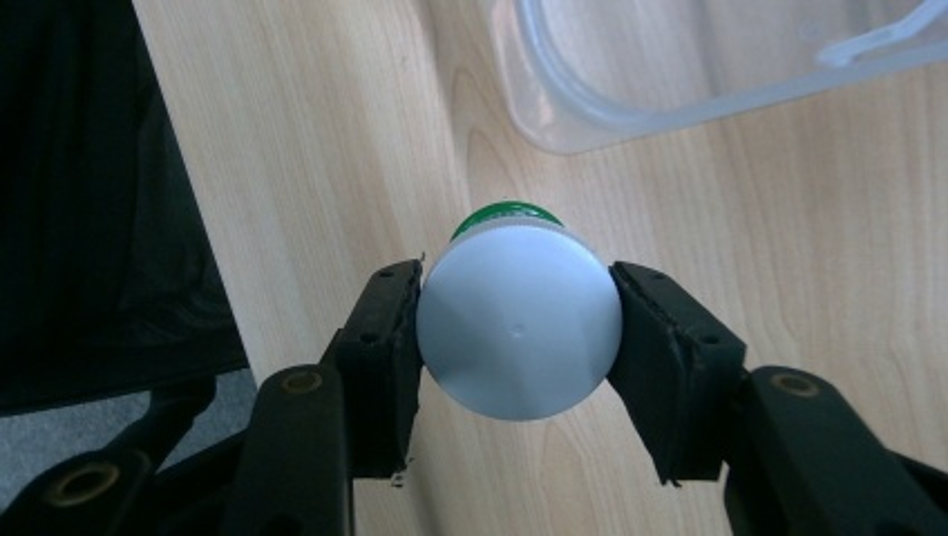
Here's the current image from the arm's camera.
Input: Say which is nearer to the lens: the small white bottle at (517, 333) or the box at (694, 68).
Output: I'd say the small white bottle.
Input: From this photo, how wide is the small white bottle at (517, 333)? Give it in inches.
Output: roughly 1.5 in
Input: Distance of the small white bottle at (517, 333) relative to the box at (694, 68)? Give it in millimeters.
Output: Somewhere around 198 mm.
